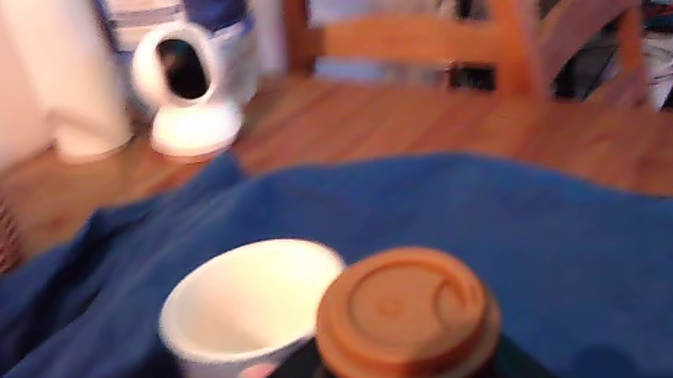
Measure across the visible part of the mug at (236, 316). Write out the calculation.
Actual size ≈ 8.6 cm
Endpoints: (179, 364), (323, 246)
Apparent size = sqrt((323 - 179)^2 + (364 - 246)^2) = 186 px
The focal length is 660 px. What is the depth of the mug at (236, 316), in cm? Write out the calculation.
Distance = focal length * actual size / apparent size = 660 * 8.6 / 186 = 30.5 cm
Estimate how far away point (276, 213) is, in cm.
43.6
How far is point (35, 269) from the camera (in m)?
0.414
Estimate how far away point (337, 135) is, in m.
0.625
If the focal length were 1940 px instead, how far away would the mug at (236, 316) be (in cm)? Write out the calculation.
Distance = focal length * actual size / apparent size = 1940 * 8.6 / 186 = 89.7 cm
